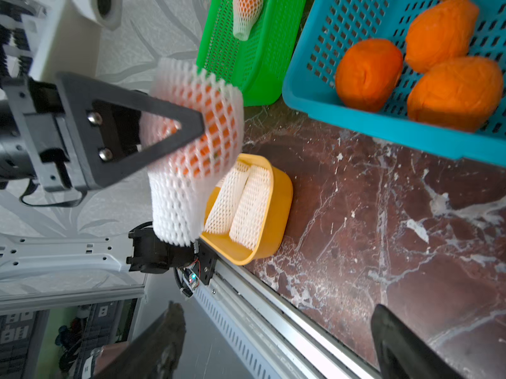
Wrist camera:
**Question:** Are the gripper fingertips closer than 10 cm to the yellow tray near x=232, y=250? Yes or no?
**Answer:** no

**Question:** Compute the displacement from the fingertips to the bright orange near x=369, y=67 in the end-effector frame.
**Answer:** right 9.9 cm / up 9.6 cm / forward 19.7 cm

